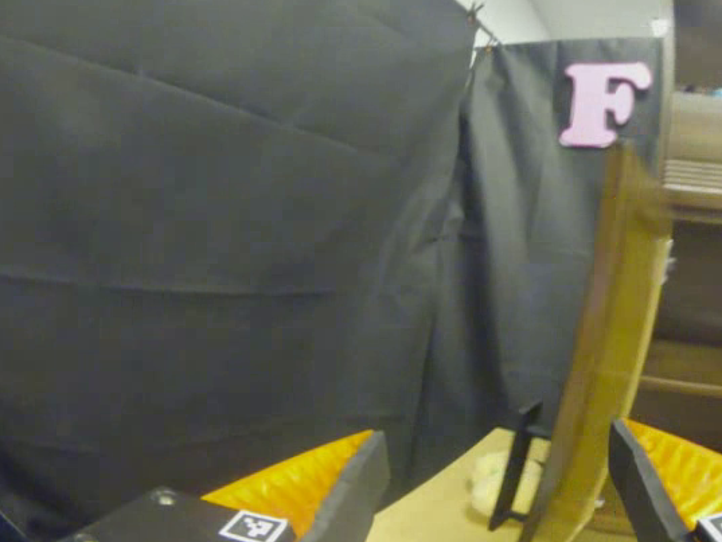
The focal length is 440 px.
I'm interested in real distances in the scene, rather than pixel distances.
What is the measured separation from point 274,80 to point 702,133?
2.696ft

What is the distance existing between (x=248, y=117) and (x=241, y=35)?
20.2cm

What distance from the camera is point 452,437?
1.20 meters

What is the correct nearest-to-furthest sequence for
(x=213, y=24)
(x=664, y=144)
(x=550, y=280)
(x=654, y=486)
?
1. (x=654, y=486)
2. (x=664, y=144)
3. (x=213, y=24)
4. (x=550, y=280)

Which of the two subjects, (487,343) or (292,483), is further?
(487,343)

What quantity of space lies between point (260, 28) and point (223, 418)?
944 mm

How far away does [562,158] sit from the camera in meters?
1.04

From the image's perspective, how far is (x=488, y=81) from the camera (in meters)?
1.19

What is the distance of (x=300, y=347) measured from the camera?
99.0 centimetres

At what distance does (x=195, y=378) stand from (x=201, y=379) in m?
0.01

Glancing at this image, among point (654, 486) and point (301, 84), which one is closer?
point (654, 486)

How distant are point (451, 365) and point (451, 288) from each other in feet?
0.84

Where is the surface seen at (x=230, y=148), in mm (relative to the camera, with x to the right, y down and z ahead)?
(-276, -263, 811)

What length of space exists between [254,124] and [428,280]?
2.351 ft

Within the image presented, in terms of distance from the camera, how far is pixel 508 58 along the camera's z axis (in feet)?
3.82

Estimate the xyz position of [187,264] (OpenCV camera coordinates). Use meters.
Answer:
(-0.340, -0.005, 0.788)

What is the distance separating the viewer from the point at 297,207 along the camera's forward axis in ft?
3.11

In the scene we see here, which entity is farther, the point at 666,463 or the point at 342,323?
the point at 342,323

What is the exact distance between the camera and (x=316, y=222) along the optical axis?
3.233ft

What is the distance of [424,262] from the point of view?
1.26 meters

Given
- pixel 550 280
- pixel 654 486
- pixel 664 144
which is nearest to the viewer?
pixel 654 486

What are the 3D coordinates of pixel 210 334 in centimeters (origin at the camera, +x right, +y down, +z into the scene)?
(-31.5, 15.0, 84.2)

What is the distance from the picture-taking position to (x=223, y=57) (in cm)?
74.6
